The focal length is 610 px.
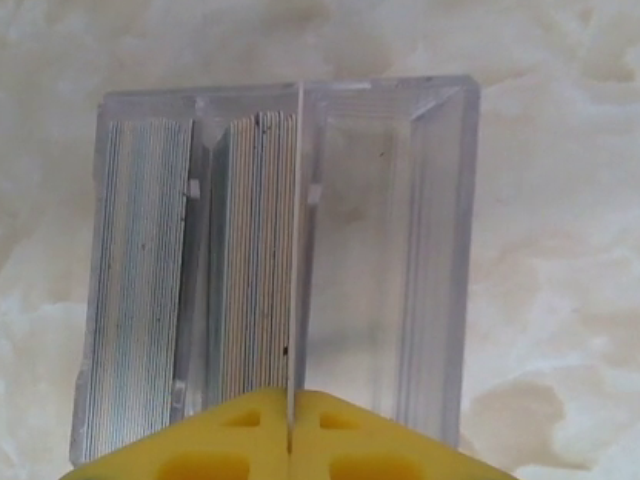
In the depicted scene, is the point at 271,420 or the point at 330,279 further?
the point at 330,279

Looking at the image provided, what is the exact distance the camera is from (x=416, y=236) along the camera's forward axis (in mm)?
187

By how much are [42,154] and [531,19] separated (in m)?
0.174

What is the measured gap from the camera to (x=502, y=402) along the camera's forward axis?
18.2cm

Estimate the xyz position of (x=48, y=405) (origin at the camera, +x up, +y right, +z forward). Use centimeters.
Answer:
(-6.0, -9.8, 21.7)

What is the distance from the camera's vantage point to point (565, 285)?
17.8 centimetres

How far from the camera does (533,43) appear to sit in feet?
0.589

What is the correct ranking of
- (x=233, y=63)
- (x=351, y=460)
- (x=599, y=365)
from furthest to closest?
(x=233, y=63) → (x=599, y=365) → (x=351, y=460)

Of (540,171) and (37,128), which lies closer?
(540,171)

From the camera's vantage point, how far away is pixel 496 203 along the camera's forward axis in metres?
0.182

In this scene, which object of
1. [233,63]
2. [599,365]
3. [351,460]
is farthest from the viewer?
[233,63]

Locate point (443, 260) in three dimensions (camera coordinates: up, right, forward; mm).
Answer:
(-6, 37, 186)

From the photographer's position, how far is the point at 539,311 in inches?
7.09

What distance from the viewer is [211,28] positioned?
0.202 metres

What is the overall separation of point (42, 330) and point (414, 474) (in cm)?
18.3

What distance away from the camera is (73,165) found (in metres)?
0.214

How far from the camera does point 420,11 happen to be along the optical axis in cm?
18.7

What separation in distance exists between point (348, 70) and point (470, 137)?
0.044 meters

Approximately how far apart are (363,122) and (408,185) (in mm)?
24

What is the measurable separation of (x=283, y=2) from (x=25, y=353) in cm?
15.6

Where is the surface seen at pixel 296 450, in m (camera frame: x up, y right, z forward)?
(-0.025, -0.003, 0.074)

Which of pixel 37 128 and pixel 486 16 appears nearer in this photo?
pixel 486 16

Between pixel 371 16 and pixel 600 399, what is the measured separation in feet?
0.434
